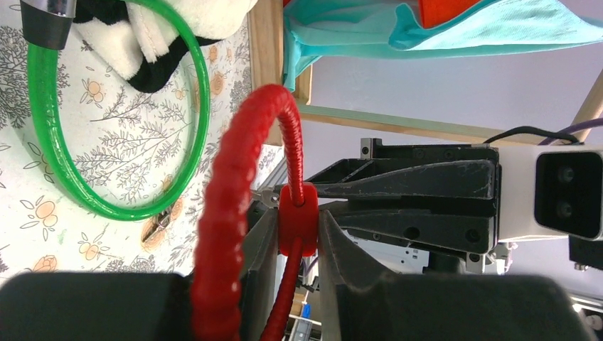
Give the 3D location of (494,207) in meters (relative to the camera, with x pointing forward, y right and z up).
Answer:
(0.173, 0.110, -0.019)

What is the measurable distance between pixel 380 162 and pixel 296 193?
0.109 m

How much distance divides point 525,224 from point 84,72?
1.021 feet

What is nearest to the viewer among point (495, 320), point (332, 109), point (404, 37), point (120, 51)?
point (495, 320)

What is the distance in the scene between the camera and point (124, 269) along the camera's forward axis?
11.64 inches

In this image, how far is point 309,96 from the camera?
744 millimetres

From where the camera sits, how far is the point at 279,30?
0.459m

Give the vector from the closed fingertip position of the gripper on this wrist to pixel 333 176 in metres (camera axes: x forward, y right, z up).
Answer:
(0.070, 0.024, 0.017)

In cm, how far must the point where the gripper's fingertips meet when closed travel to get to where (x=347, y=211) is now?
4.5

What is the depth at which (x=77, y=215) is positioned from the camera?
9.24 inches

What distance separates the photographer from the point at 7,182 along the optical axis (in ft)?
0.607

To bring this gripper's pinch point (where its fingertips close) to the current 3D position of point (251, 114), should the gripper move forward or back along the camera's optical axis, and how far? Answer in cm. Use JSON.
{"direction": "back", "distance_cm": 8.9}

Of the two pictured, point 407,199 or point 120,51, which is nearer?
point 407,199

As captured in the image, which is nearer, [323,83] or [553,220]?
[553,220]

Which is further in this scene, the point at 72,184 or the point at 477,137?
the point at 477,137

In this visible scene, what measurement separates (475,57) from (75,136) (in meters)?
0.757

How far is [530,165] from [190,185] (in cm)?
34.7

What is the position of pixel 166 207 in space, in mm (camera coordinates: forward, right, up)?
(328, -148, -36)

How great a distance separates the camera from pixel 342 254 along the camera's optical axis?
89 mm

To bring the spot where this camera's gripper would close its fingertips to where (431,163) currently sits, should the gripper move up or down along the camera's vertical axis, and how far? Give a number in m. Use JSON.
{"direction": "up", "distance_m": 0.026}

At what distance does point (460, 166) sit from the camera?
0.570ft

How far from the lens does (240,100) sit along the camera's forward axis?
487 mm

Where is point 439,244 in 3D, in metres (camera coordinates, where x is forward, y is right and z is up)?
(0.177, 0.080, -0.041)

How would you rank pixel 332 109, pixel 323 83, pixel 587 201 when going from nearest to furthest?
pixel 587 201 < pixel 332 109 < pixel 323 83

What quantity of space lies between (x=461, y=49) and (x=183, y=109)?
0.323 m

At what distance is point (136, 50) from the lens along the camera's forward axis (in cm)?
24.5

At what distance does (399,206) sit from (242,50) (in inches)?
14.91
